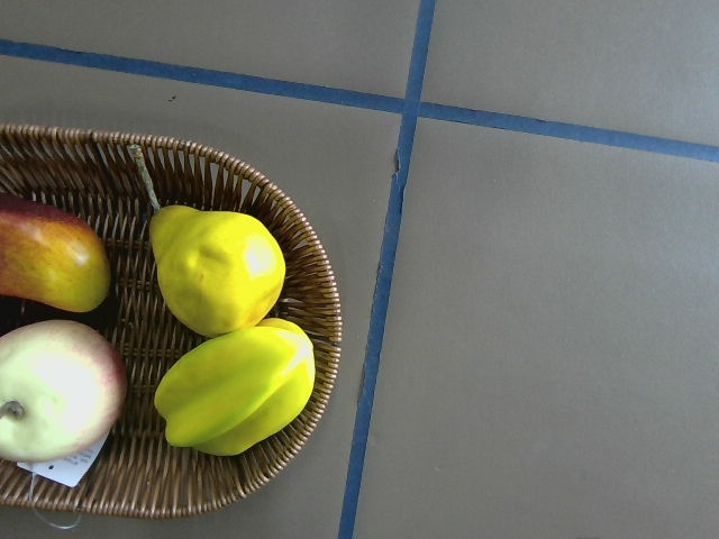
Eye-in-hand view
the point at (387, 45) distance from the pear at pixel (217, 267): 191 mm.
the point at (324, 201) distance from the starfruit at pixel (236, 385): 137 mm.
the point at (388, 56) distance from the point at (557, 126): 124 mm.
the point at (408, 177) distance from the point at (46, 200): 237 mm.
